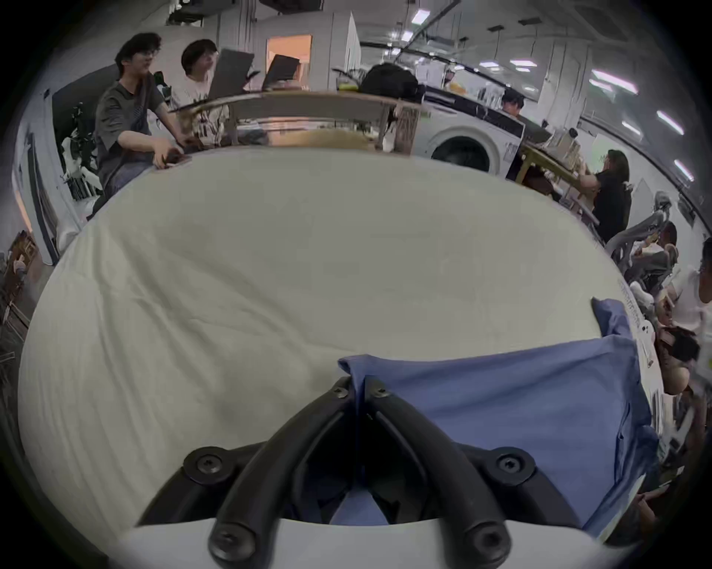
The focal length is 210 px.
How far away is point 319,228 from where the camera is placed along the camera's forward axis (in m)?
0.301

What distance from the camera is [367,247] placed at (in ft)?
0.934

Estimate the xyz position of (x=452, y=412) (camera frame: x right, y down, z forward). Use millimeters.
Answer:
(81, 107, 145)

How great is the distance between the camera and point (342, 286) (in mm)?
235

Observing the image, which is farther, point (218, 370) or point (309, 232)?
point (309, 232)

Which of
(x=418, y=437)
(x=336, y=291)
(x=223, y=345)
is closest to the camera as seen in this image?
(x=418, y=437)

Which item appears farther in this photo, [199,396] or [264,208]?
[264,208]

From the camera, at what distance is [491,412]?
0.144 meters

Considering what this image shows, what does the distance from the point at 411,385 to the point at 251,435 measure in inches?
5.25

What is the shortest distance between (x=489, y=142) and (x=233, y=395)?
131.1 cm

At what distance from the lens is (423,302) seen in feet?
0.775

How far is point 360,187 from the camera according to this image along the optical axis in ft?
1.333

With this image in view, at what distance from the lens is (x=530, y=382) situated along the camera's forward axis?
6.05 inches

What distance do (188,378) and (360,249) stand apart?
0.250m

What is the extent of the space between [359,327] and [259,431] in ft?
0.434

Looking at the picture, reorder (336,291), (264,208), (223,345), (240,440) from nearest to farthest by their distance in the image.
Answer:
(240,440) → (223,345) → (336,291) → (264,208)

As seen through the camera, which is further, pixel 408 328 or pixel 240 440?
pixel 408 328

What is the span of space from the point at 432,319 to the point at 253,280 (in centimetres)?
20.6

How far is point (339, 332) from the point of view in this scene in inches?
7.82

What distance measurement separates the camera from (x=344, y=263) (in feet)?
0.849

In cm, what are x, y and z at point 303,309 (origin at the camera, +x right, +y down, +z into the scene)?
(-5.4, 2.4, 20.9)

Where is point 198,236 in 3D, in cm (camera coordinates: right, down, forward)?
(-24.0, -7.5, 25.8)

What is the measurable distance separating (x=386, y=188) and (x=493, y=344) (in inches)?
14.11
